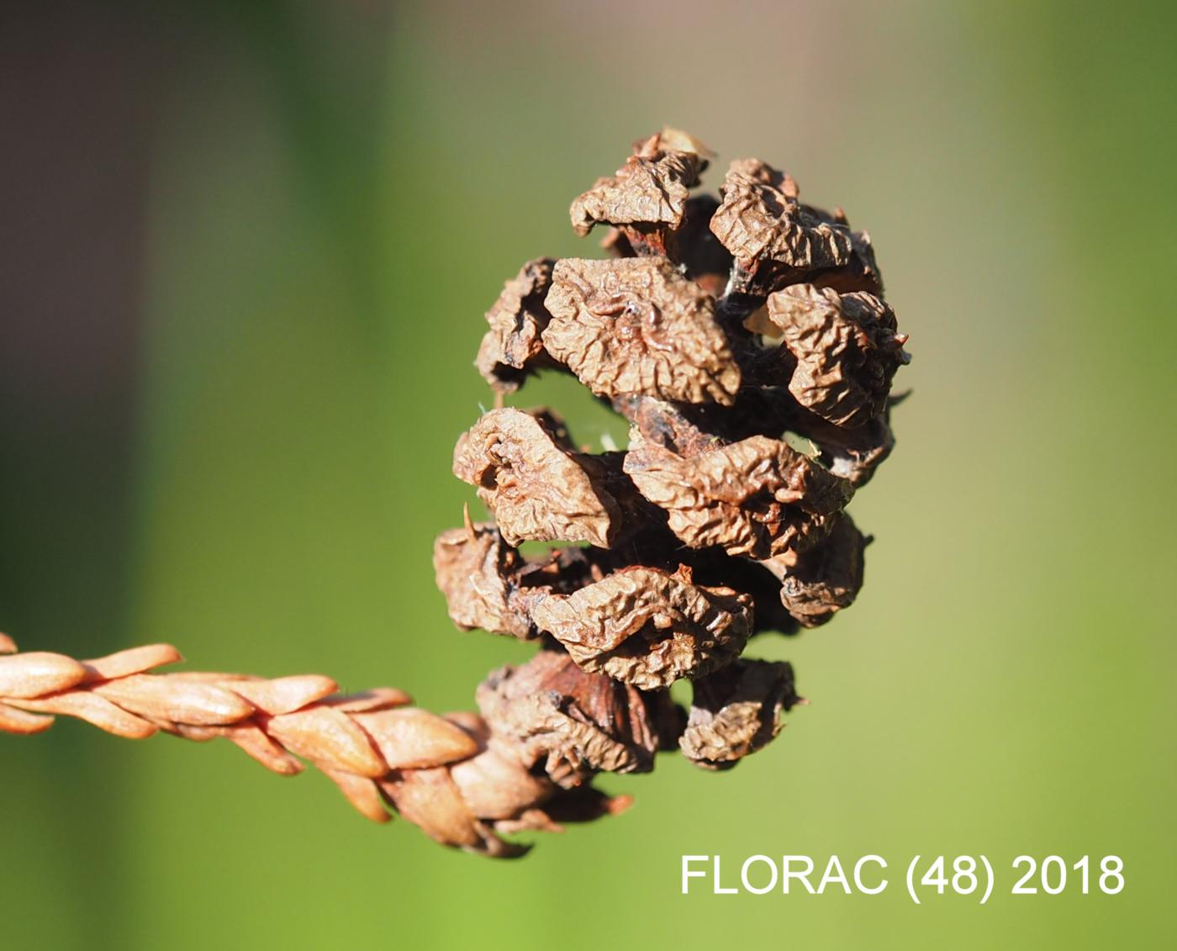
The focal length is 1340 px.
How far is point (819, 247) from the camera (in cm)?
4.8
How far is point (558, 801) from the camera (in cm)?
5.5
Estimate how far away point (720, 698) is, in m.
0.052
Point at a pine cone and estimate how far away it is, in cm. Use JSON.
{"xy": [694, 473], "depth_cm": 4.5}
